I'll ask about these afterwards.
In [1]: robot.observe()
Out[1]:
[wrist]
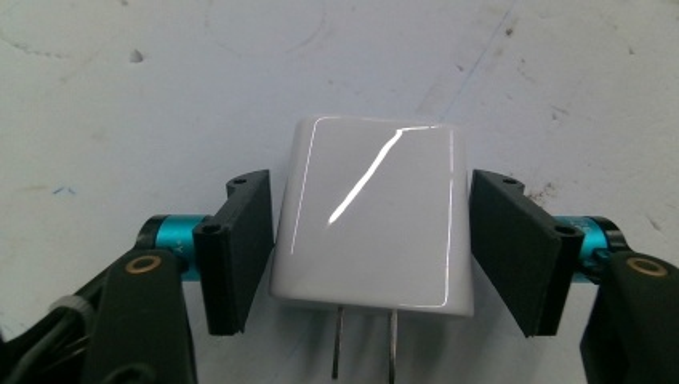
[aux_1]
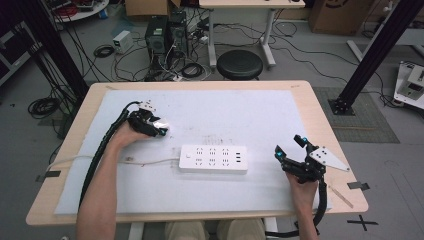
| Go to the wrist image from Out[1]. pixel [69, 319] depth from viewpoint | 6.0 cm |
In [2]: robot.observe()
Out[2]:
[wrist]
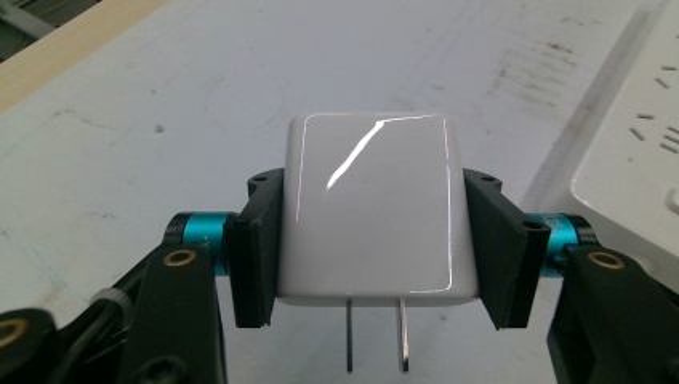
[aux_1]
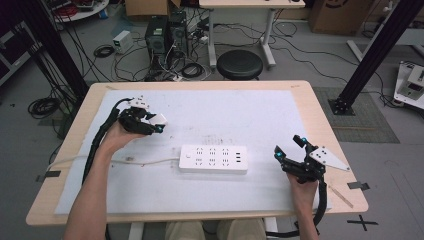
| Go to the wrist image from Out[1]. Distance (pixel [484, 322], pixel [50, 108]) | 16.8 cm |
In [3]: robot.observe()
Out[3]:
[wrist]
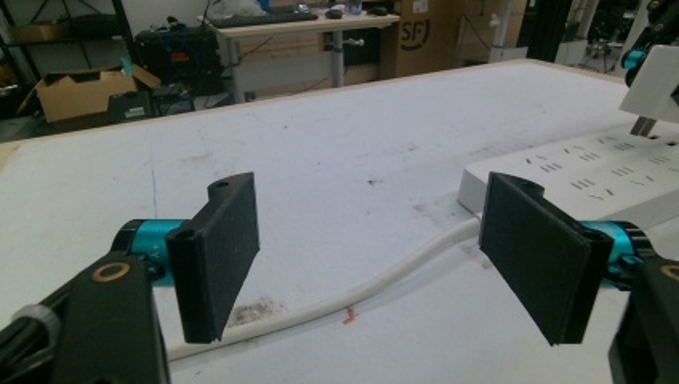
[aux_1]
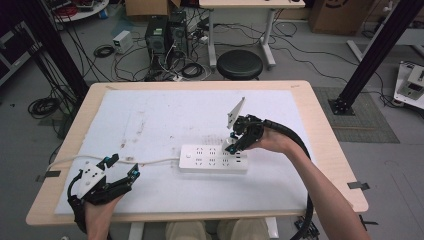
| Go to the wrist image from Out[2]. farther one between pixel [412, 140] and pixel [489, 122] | Pixel [489, 122] |
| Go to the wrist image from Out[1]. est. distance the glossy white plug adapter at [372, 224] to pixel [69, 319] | 5.9 cm |
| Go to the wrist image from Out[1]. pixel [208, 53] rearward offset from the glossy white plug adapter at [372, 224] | 6.3 cm |
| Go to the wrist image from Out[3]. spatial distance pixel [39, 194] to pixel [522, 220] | 37.0 cm |
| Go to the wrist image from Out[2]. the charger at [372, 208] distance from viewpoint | 9.2 cm |
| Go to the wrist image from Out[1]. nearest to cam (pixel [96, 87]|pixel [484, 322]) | Pixel [484, 322] |
